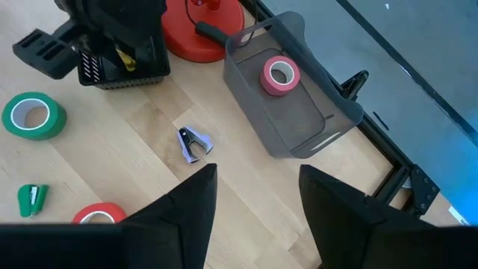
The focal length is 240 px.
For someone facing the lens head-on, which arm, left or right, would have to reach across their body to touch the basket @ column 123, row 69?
left

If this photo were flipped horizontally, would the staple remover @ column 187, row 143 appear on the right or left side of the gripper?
right

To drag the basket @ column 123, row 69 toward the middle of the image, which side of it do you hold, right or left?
right

